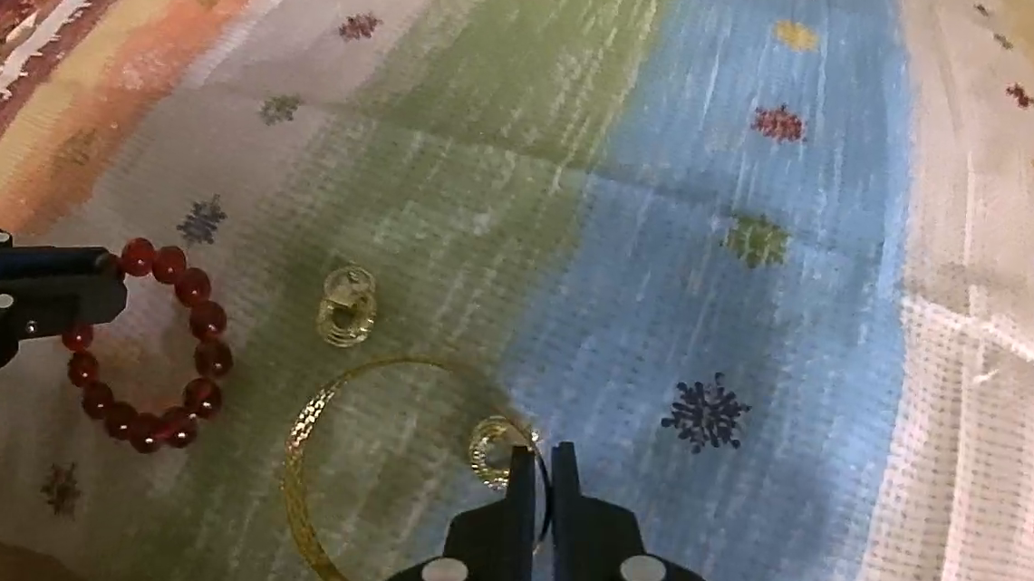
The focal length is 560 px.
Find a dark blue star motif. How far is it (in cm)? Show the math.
Location: (704, 412)
Endpoints: (676, 386), (740, 442)
Size in pixels = sqrt((740 - 676)^2 + (442 - 386)^2) = 85 px
Physical size: about 2.4 cm
Distance from the camera = focal length * physical size / size in pixels = 560 * 2.4 / 85 = 15.8 cm
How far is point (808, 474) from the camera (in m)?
0.142
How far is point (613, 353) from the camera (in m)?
0.159
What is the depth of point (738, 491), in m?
0.141
